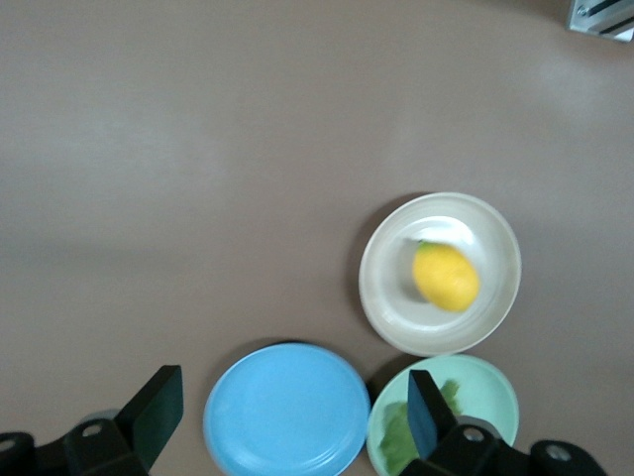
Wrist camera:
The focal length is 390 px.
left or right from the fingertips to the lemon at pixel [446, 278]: Right
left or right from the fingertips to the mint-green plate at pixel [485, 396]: Right
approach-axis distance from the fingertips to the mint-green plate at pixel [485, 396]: 31.9 cm
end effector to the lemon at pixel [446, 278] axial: 24.7 cm
